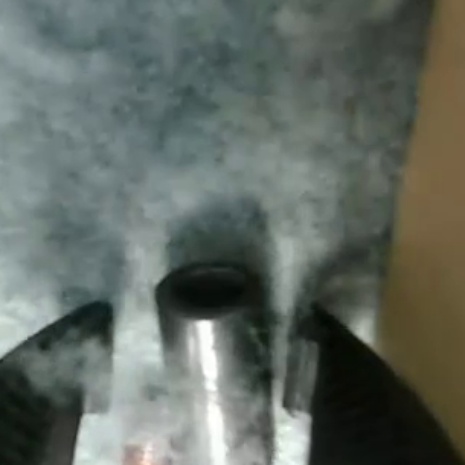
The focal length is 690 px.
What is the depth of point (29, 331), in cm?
11.2
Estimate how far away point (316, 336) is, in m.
0.11
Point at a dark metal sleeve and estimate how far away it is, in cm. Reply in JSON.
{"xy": [212, 307], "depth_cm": 10.3}
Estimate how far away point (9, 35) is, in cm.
9.3
